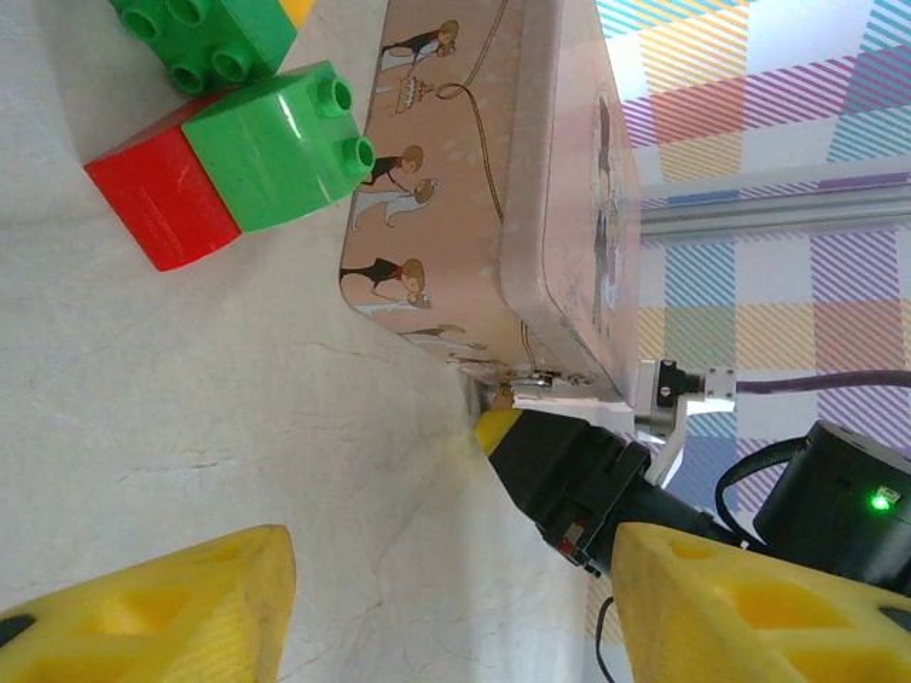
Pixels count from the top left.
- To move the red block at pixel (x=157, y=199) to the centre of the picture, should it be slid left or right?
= right
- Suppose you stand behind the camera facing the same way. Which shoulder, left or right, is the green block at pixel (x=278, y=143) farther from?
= right
